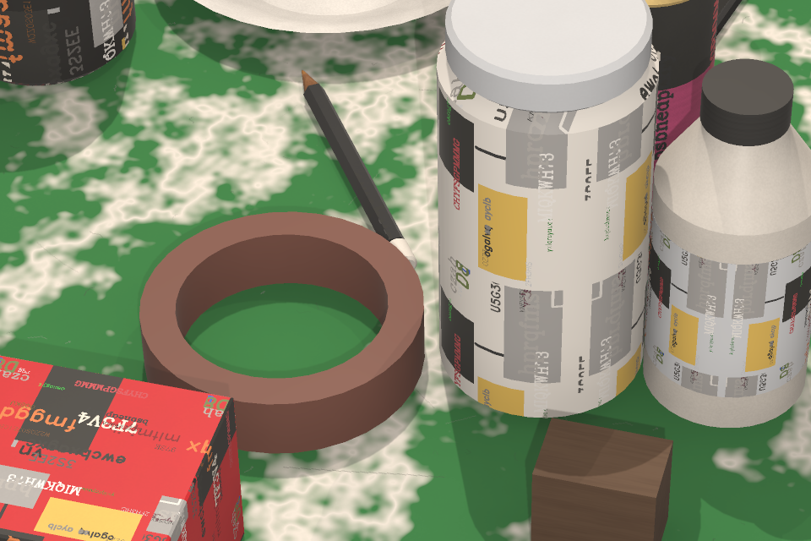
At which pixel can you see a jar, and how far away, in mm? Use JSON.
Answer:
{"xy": [545, 199], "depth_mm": 909}

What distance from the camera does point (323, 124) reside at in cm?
109.9

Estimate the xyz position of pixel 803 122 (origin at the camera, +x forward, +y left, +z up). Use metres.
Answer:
(1.105, -0.158, 0.058)

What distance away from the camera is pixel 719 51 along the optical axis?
1.140 meters

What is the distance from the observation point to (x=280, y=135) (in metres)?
1.104

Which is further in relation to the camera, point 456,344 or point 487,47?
point 456,344

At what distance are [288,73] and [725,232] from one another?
27.2cm

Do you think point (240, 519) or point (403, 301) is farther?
point (403, 301)

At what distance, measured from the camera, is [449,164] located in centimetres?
92.5

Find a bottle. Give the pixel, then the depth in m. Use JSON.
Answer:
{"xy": [732, 255], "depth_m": 0.926}

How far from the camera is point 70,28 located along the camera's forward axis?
1108 millimetres

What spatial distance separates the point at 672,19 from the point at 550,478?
0.165m

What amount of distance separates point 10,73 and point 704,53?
0.988 ft

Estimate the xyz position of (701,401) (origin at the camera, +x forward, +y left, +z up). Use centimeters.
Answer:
(97.3, -10.3, -4.6)

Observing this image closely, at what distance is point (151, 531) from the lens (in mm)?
857

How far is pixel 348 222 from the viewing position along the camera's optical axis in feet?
3.371

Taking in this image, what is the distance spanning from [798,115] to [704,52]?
145 millimetres

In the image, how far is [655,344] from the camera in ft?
3.198
